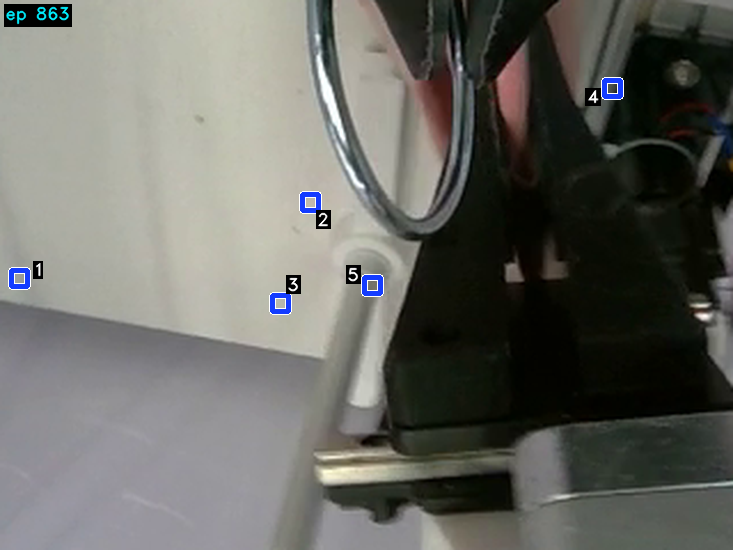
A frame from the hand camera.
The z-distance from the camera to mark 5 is 26 in.
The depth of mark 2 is 26 in.
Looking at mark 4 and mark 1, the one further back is mark 1.
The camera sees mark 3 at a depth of 30 in.
